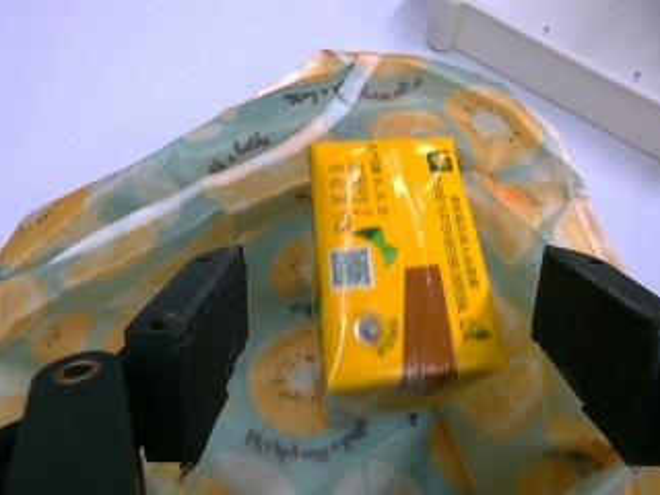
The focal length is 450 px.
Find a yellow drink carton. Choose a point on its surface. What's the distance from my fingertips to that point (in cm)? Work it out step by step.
Where the fingertips would meet: pixel (391, 277), depth ≈ 11.4 cm
Yellow drink carton: pixel (394, 269), depth ≈ 10.3 cm
Ahead = object depth − fingertip depth = 10.3 − 11.4 = -1.1 cm
Right of the fingertips ≈ 0.0 cm
Down from the fingertips ≈ -0.3 cm
Straight-line distance = √(ahead² + right² + down²) = √((-1.1)² + 0.0² + (-0.3)²) = 1.1 cm
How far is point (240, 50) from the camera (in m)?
0.27
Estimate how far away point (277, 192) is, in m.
0.15
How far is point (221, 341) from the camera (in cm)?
8.3
